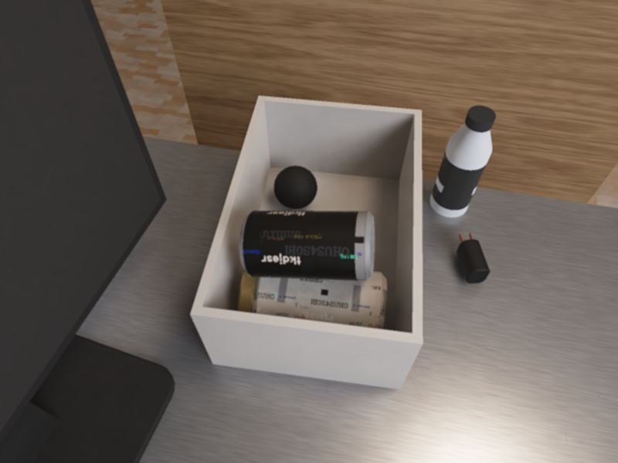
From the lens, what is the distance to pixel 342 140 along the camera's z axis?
613mm

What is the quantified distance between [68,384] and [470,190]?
0.50 m

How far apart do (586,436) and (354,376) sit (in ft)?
0.77

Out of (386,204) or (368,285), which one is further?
(386,204)

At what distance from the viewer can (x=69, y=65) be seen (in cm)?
34.1

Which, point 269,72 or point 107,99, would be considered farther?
point 269,72

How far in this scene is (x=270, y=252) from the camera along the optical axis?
432mm

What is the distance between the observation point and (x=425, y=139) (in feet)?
3.19

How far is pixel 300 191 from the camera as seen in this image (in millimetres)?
587

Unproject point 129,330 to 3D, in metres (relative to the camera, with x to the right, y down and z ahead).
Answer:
(-0.202, 0.111, 0.530)

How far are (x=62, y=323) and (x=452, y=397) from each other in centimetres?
38.1

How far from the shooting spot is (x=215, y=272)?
0.44 metres

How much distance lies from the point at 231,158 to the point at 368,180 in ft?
0.66

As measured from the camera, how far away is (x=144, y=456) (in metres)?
0.45

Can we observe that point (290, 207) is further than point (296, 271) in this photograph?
Yes

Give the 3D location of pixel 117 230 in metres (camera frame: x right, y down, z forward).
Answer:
(-0.184, -0.001, 0.454)

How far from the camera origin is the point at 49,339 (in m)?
0.40
